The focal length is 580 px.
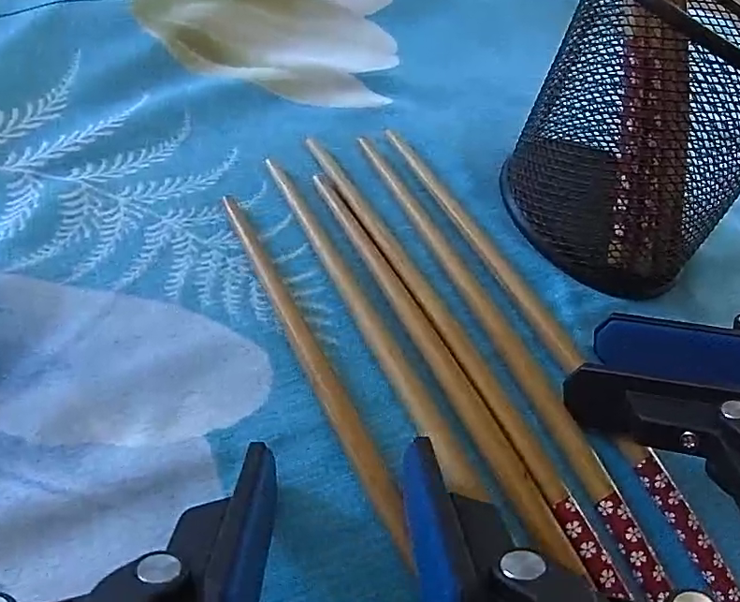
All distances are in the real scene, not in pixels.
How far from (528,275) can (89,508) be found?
14.5cm

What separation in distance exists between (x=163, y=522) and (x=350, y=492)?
0.143 ft

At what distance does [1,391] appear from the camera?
121 mm

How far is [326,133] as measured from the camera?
0.207 metres

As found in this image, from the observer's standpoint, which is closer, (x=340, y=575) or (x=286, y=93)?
(x=340, y=575)

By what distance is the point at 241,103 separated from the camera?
0.207m

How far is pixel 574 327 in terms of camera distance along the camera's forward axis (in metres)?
0.175

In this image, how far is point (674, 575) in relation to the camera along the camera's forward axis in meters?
0.128

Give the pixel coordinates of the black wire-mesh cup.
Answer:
(657, 147)

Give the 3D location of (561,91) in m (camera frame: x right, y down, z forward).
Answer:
(0.063, -0.068, 0.171)

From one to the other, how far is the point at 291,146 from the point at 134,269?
75 millimetres

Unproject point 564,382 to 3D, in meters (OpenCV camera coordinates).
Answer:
(0.053, 0.022, 0.149)

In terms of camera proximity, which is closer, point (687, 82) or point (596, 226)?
point (687, 82)

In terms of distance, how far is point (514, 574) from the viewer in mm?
75

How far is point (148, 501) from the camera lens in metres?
0.116

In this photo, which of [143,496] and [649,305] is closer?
[143,496]

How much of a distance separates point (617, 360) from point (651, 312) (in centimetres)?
3.7

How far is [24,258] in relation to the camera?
5.69 inches
